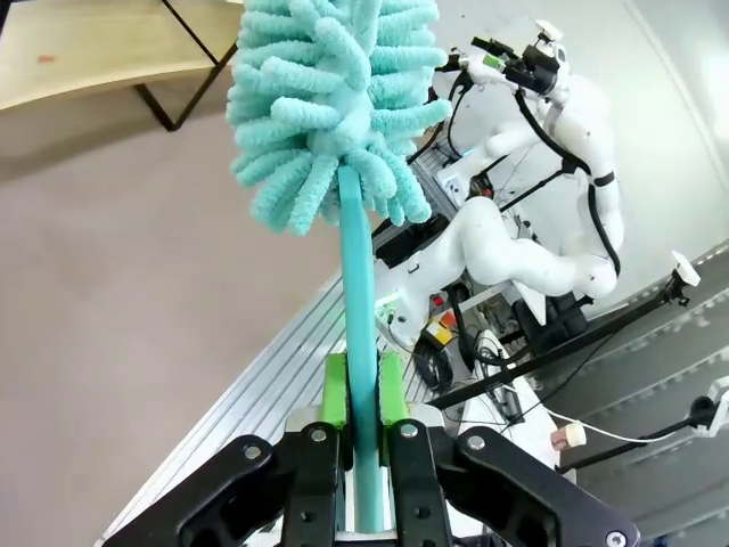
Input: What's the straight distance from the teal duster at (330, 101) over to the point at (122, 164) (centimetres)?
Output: Approximately 58 centimetres.
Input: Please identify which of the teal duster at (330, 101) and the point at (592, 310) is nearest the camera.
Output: The teal duster at (330, 101) is the nearer one.
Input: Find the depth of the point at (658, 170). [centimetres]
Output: Around 293 centimetres.
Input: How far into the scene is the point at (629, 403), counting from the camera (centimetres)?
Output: Around 263 centimetres.
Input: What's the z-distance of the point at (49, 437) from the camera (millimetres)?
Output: It's roughly 318 millimetres from the lens.
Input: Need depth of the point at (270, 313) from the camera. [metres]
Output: It's 0.65 metres away.
